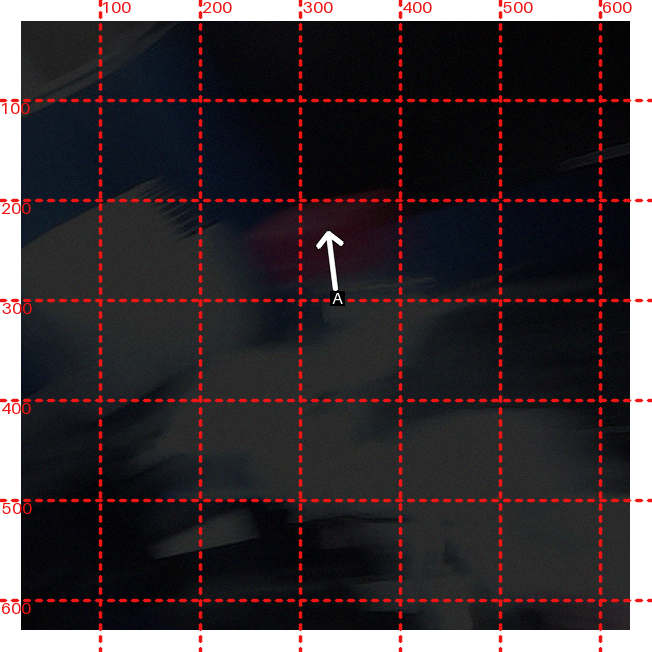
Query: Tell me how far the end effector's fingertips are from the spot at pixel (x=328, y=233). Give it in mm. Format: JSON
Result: {"answer_mm": 143}
